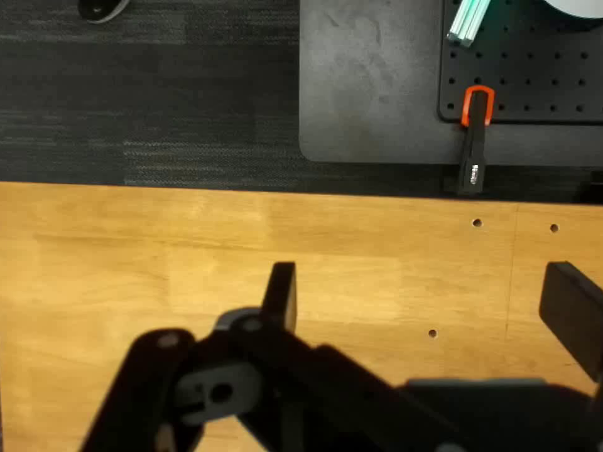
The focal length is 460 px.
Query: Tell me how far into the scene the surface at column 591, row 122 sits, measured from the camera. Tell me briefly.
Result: 430 millimetres.
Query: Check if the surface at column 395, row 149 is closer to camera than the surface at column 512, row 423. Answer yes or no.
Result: no
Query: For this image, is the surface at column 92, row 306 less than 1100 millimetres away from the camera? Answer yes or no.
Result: yes
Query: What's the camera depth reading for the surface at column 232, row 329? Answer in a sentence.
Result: It's about 114 millimetres away.
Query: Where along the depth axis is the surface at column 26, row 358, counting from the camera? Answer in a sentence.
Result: The camera is 564 millimetres from the surface at column 26, row 358.
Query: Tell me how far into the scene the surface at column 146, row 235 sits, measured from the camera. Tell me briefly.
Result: Depth: 524 millimetres.
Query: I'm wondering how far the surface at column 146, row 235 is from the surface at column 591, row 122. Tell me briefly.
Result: Approximately 477 millimetres.
